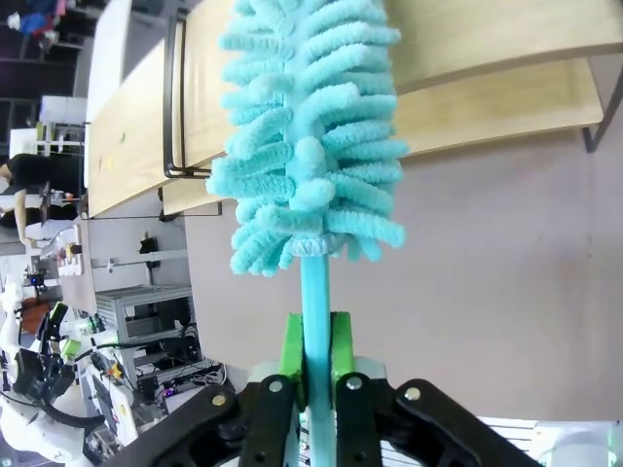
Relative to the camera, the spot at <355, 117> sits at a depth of 112 mm.
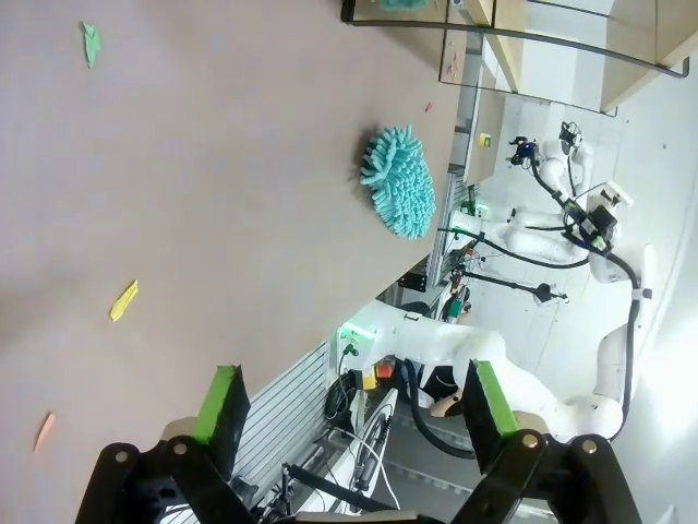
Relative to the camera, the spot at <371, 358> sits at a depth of 948 mm.
